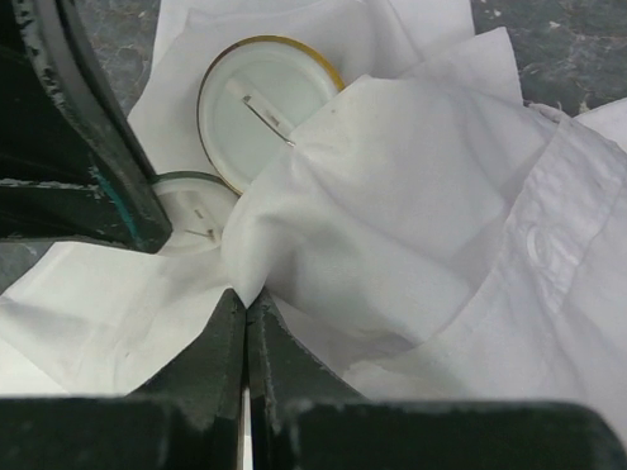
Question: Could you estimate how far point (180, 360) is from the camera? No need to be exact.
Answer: 9 centimetres

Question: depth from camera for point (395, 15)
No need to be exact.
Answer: 28 centimetres

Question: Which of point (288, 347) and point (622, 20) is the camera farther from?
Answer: Point (622, 20)

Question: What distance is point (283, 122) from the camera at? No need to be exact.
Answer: 14 centimetres

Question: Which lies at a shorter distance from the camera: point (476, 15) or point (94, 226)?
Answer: Point (94, 226)

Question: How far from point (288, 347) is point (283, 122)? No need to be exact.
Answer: 7 centimetres

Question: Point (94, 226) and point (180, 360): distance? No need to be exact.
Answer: 8 centimetres

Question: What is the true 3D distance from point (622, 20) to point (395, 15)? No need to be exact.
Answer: 10 centimetres

